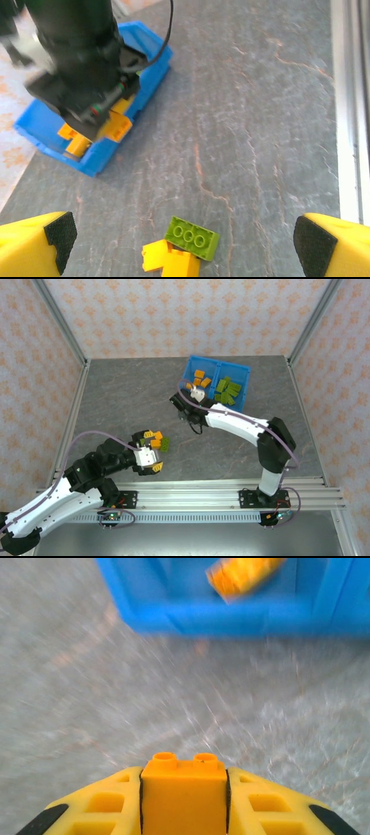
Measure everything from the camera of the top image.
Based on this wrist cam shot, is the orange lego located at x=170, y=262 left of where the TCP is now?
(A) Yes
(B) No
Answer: A
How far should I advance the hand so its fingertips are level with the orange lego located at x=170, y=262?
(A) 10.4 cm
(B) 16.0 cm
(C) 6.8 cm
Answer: A
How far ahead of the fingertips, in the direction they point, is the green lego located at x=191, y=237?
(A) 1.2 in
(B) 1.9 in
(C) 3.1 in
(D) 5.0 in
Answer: D
